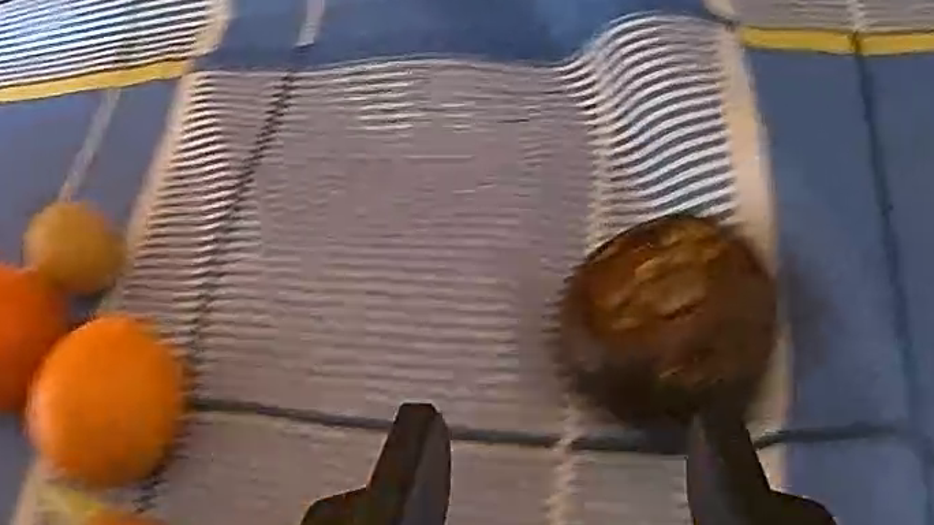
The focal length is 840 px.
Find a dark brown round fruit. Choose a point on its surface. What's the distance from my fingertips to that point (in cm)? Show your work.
Where the fingertips would meet: pixel (572, 433), depth: about 12.9 cm
Dark brown round fruit: pixel (671, 337), depth: about 14.9 cm
Ahead = object depth - fingertip depth = 14.9 - 12.9 = 2.0 cm
Right of the fingertips: about 1.8 cm
Down from the fingertips: about -1.2 cm
Total distance = sqrt(ahead^2 + right^2 + down^2) = sqrt(2.0^2 + 1.8^2 + (-1.2)^2) = 2.9 cm
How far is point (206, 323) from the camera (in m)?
0.194
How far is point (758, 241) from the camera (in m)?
0.163
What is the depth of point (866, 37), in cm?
20.7
